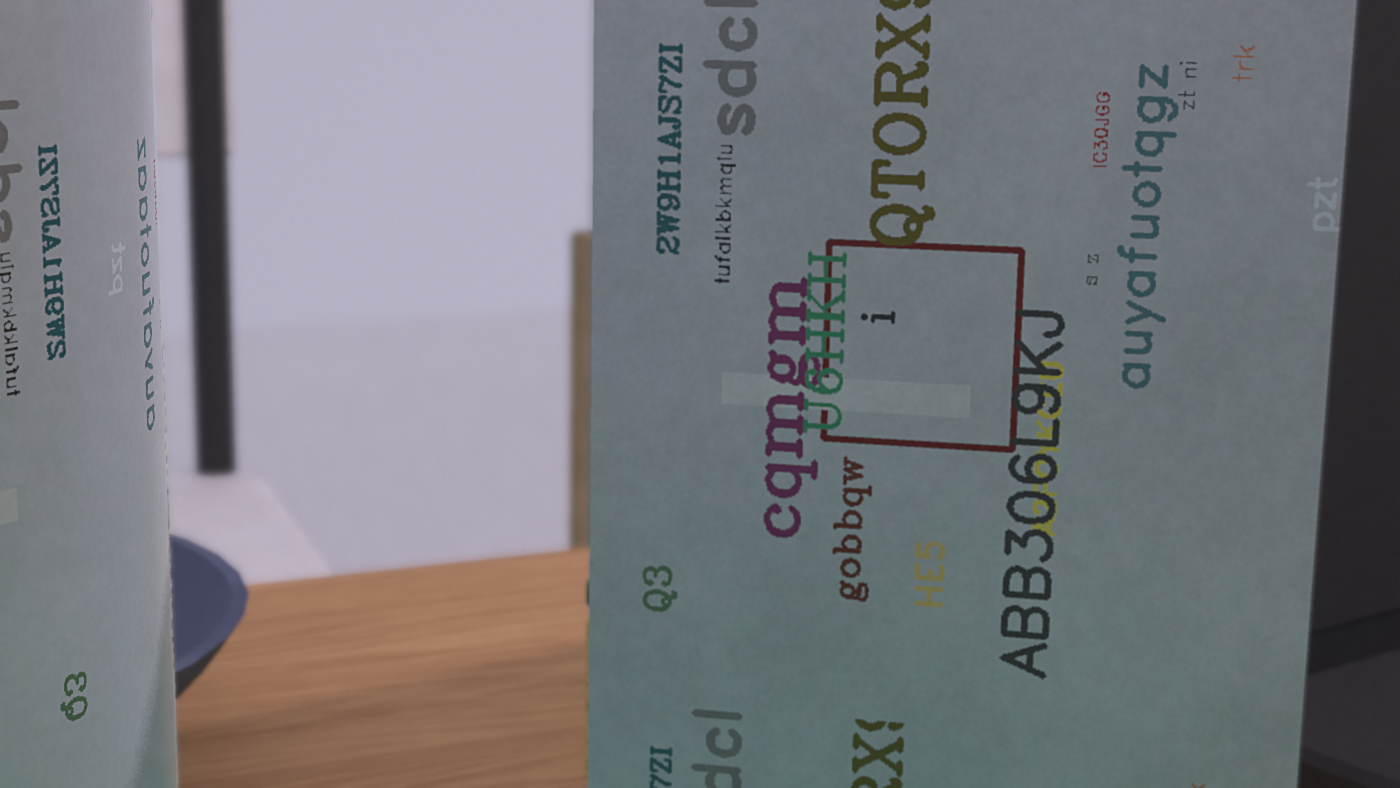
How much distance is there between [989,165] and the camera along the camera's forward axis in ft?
0.921

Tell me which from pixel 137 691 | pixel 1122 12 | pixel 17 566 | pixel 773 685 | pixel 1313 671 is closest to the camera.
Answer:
pixel 17 566

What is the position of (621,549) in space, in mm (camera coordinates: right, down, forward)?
(-11, 22, 301)

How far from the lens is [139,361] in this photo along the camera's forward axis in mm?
225

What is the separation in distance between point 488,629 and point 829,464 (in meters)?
0.208

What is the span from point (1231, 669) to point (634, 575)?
8.1 cm

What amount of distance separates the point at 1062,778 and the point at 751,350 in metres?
0.072

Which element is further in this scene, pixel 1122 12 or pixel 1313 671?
pixel 1313 671

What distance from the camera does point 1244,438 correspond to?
0.281 meters

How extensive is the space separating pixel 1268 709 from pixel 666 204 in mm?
104

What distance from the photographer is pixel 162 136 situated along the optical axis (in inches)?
58.37

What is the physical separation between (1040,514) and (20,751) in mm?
136

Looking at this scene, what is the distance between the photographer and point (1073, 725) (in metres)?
0.293

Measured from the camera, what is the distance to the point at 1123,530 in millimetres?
287

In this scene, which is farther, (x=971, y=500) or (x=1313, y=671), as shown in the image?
(x=1313, y=671)

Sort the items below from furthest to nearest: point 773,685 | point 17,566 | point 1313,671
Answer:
point 1313,671
point 773,685
point 17,566

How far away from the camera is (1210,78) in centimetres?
27.3

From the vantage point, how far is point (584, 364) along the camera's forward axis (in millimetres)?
2064

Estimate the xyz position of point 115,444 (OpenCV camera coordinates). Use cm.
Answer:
(-5.9, 0.5, 22.1)

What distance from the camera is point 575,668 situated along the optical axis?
18.14 inches

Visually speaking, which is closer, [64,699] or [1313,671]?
[64,699]

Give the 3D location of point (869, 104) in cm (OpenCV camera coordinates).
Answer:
(2.2, -3.8, 28.2)

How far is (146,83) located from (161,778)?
0.075 metres
